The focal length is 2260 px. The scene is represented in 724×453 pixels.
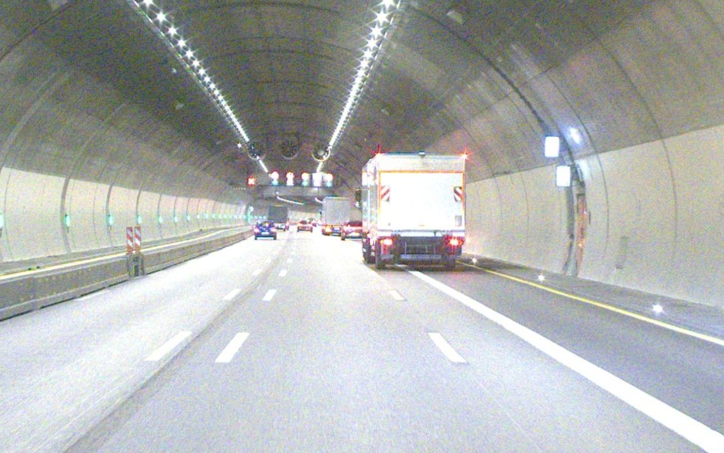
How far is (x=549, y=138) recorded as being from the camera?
213 feet

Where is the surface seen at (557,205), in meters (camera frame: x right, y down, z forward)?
(6.07, -0.65, 69.94)

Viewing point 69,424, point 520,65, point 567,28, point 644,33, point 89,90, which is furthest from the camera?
point 89,90

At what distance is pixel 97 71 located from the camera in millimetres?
70547

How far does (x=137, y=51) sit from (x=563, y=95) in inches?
808

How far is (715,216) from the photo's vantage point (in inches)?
1595

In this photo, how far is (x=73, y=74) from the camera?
2657 inches

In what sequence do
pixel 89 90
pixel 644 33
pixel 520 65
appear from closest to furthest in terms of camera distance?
1. pixel 644 33
2. pixel 520 65
3. pixel 89 90

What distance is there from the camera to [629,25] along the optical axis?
132 feet

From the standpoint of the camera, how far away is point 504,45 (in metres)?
57.9

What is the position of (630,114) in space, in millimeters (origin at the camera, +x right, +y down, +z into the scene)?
(5625, -2322, 47384)

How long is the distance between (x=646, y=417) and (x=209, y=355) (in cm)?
800

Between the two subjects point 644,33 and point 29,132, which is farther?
point 29,132

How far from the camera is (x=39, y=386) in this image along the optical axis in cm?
1979

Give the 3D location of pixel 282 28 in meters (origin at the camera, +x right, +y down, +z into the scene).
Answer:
(-2.77, -6.86, 78.65)

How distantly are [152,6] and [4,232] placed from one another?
8.65 metres

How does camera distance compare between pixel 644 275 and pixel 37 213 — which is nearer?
pixel 644 275

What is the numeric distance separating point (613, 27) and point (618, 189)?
41.5 ft

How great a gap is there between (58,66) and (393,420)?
47804 millimetres

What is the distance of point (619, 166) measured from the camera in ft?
175

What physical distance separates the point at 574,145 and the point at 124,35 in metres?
15.6

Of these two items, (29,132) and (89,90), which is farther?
(89,90)

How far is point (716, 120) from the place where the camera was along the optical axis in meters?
38.6
